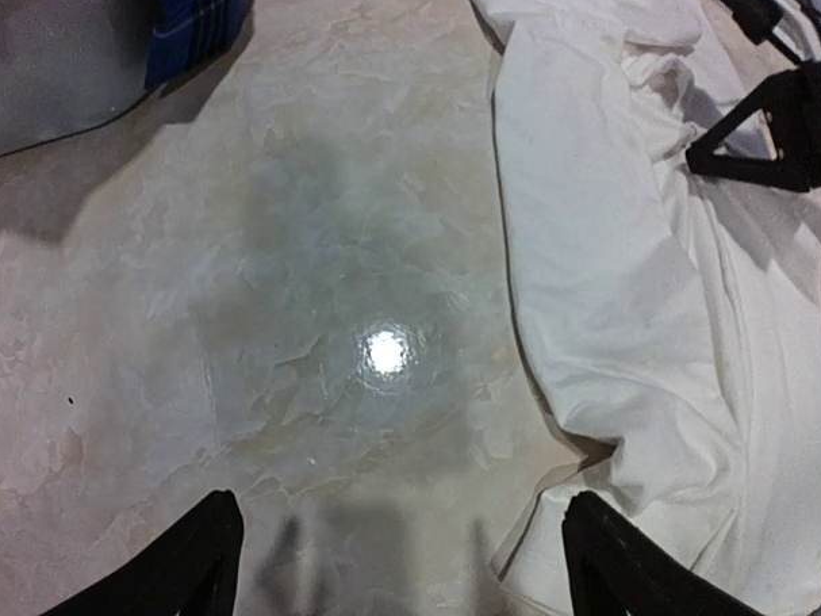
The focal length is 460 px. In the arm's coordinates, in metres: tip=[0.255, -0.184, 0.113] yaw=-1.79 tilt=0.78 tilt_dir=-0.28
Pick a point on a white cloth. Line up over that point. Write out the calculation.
White cloth: at (667, 287)
Where the gripper would land: (387, 481)
Gap right in the image: about 0.144 m
Gap up in the image: about 0.089 m
Image right, in the arm's axes = (cos(yaw), sin(yaw)) = (cos(-1.79), sin(-1.79)) = (-0.217, -0.976)
Image up, in the arm's axes = (-sin(yaw), cos(yaw)) = (0.976, -0.217)
Move = gap right * image right + gap up * image up = 0.144 * (-0.217, -0.976) + 0.089 * (0.976, -0.217) = (0.056, -0.160) m
Goal = tip + move = (0.255, -0.184) + (0.056, -0.160) = (0.311, -0.344) m
Length of the move = sqrt(0.056^2 + (-0.160)^2) = 0.170 m
Lined up before moving (within 0.02 m)? 0.170 >= 0.02, so no
